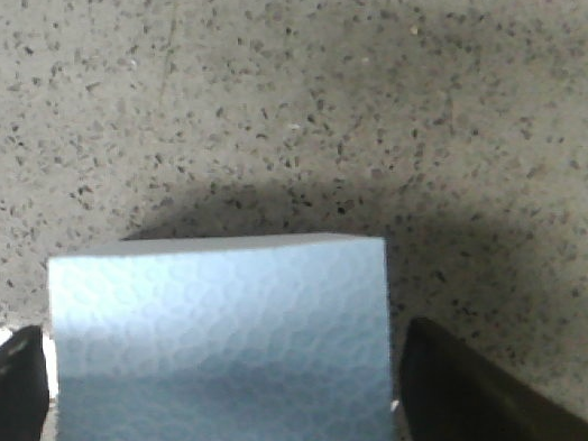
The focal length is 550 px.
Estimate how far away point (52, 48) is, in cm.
16.0
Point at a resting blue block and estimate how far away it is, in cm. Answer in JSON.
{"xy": [224, 360], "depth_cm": 9.8}
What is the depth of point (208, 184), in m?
0.158
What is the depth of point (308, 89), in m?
0.159
